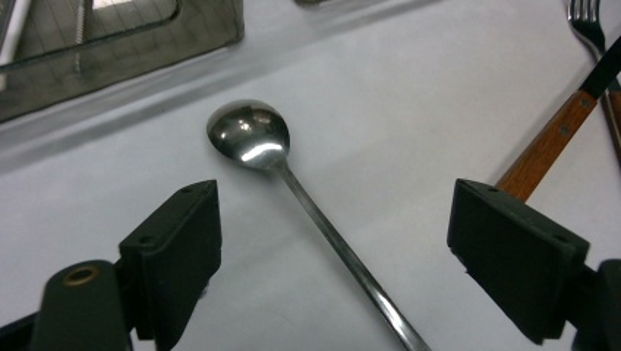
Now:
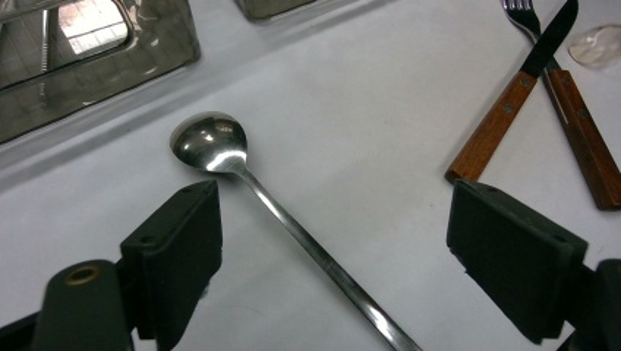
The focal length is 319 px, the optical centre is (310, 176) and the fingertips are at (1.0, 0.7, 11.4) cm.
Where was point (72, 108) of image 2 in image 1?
[106, 82]
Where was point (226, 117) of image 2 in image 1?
[265, 107]
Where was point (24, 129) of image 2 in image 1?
[55, 99]
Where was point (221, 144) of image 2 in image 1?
[259, 135]
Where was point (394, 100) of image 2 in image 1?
[443, 107]
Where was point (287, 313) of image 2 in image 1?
[309, 314]
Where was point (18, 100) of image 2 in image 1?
[51, 68]
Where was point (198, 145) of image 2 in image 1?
[235, 135]
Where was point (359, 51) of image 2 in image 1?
[410, 50]
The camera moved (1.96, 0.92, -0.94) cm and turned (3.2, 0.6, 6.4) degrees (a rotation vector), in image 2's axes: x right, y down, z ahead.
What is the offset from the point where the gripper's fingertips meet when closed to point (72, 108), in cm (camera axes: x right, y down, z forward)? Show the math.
Same point in image 1: (106, 82)
Lens distortion: small
Corrected for the turn = (106, 82) rotated by (-3.2, -0.6, -6.4) degrees = (96, 124)
Shift in x = 96 - 72 = 24 px
Pixels from centre = 96 - 310 = -214 px
Depth = (focal length * move right - pixels from centre * move ahead) / shift = (319 * 1.96 - (-214) * (-0.94)) / 24 = (625.24 - 201.16) / 24 = 424.08 / 24 = 17.7 cm
Right of the camera: about -13.4 cm
Down from the camera: about -3.8 cm
From the fingertips = (right, down, depth) - fingertips = (-13.4, -3.8, 17.7) - (1.0, 0.7, 11.4) = (-14.4, -4.5, 6.3) cm
Would the fingertips close on that exact spot? no
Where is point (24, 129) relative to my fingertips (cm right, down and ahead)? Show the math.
Same point in image 1: (55, 99)
Lens distortion: small
Corrected for the turn = (55, 99) rotated by (-3.2, -0.6, -6.4) degrees = (46, 146)
Shift in x = 46 - 24 = 22 px
Pixels from centre = 46 - 310 = -264 px
Depth = (focal length * move right - pixels from centre * move ahead) / shift = (319 * 1.96 - (-264) * (-0.94)) / 22 = (625.24 - 248.16) / 22 = 377.08 / 22 = 17.1 cm
Right of the camera: about -15.5 cm
Down from the camera: about -2.5 cm
From the fingertips = (right, down, depth) - fingertips = (-15.5, -2.5, 17.1) - (1.0, 0.7, 11.4) = (-16.5, -3.2, 5.7) cm
Would the fingertips close on that exact spot? no
